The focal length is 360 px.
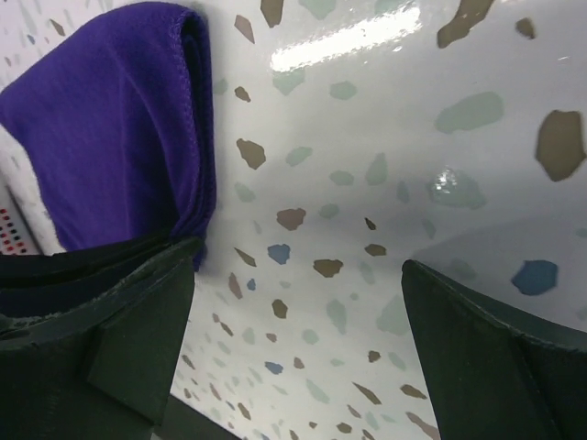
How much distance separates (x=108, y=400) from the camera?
0.275 ft

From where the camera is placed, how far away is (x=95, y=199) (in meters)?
0.302

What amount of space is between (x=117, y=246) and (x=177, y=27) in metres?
0.116

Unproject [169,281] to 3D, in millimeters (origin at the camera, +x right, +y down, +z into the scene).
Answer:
(-44, 19, 121)

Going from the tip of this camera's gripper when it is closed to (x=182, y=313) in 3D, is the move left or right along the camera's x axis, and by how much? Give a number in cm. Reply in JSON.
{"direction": "left", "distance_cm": 4.3}

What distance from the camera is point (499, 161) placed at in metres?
0.115

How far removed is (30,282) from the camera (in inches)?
5.96

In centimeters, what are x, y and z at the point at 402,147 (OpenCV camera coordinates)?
(3.7, -2.9, 13.3)

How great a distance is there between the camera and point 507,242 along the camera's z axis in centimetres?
12.4

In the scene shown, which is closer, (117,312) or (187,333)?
(117,312)

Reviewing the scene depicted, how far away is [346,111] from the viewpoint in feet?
0.462

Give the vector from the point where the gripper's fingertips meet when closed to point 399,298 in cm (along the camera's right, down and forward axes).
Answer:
(4.6, 1.5, 1.3)

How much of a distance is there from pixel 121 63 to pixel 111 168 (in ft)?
0.327

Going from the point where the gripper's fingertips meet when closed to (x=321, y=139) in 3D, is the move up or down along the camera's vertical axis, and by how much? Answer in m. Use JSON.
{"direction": "up", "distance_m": 0.054}

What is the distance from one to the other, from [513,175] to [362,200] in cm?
5.7

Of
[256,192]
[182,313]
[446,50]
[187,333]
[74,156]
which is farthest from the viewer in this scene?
[187,333]

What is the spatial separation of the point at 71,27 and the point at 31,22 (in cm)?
6.2

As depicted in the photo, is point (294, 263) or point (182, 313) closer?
point (182, 313)

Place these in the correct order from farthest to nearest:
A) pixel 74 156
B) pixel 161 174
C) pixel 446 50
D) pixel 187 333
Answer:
1. pixel 187 333
2. pixel 74 156
3. pixel 161 174
4. pixel 446 50

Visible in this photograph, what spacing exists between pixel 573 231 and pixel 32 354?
0.460ft

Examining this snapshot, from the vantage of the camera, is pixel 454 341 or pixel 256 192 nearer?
pixel 454 341

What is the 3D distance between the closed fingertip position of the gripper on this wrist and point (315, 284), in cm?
4.7

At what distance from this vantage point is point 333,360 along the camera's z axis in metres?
0.211

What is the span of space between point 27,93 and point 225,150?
0.205 metres

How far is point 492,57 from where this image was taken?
0.105 m

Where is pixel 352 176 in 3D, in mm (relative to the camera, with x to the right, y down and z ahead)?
(22, -21, 151)

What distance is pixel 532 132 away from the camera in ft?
0.348
